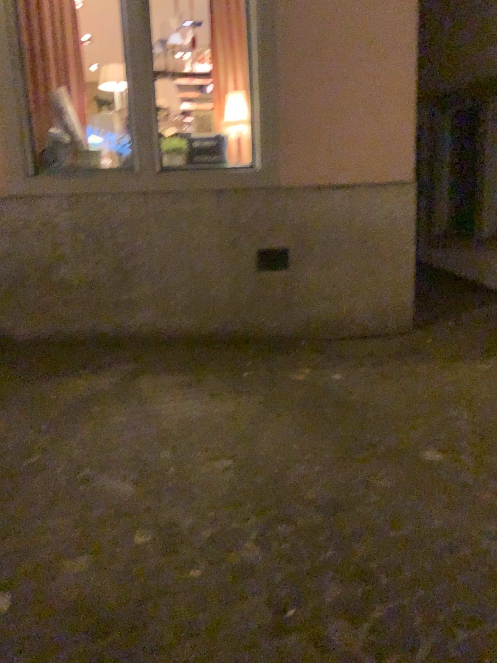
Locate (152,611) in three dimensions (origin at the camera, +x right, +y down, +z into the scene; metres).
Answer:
(-0.31, 0.95, 1.83)

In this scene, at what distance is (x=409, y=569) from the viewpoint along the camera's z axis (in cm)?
207

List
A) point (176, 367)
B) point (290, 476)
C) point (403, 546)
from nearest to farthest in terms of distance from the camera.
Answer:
point (403, 546)
point (290, 476)
point (176, 367)

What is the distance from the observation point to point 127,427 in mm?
3227

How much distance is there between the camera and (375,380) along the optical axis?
412cm

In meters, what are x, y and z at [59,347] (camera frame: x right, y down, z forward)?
(-1.63, 0.20, 4.78)

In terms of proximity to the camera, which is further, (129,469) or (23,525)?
(129,469)

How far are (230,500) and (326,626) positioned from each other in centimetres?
82

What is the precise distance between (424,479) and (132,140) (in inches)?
141

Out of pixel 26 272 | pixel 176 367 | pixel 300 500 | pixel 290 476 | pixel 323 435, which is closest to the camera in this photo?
pixel 300 500

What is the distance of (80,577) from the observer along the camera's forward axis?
6.48ft

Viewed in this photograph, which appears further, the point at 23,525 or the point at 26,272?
the point at 26,272

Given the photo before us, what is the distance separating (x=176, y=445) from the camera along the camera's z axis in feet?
9.88

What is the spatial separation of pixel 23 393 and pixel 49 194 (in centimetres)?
175

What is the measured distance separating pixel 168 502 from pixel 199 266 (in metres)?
2.75

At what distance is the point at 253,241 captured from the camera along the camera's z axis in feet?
16.3

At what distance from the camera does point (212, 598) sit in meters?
1.90

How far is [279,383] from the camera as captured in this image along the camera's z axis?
4039 millimetres

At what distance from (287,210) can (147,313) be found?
1.56m

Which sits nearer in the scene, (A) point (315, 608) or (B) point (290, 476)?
(A) point (315, 608)

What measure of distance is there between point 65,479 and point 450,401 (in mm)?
2463

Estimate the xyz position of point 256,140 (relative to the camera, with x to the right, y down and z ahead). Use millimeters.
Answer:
(79, -1634, 4879)

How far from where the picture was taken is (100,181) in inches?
183
